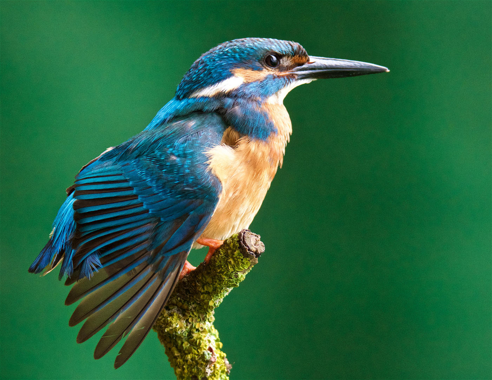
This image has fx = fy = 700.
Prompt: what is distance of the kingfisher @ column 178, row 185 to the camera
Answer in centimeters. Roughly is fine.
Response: 26

